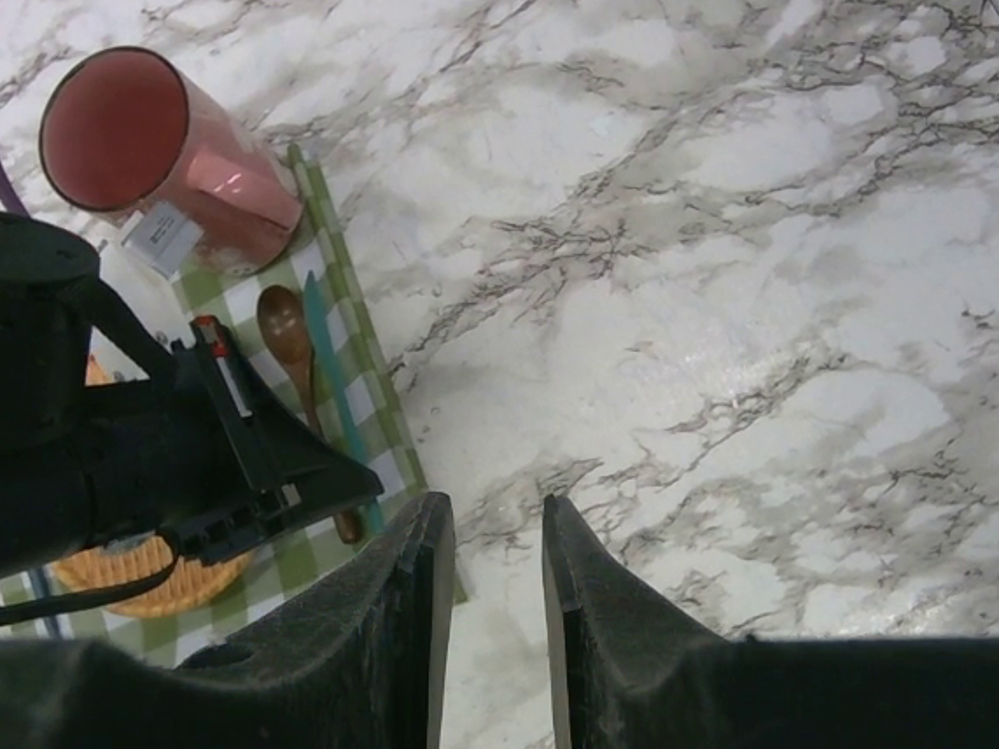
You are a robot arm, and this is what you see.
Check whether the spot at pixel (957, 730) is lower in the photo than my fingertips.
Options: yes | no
yes
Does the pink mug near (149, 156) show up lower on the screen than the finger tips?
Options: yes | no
no
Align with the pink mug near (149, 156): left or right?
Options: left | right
left
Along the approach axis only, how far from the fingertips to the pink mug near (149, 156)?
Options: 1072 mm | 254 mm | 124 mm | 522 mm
254 mm
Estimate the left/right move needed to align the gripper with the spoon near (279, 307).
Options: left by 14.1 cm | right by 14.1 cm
left by 14.1 cm
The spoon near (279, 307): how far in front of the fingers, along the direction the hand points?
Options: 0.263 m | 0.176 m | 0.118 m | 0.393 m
0.263 m
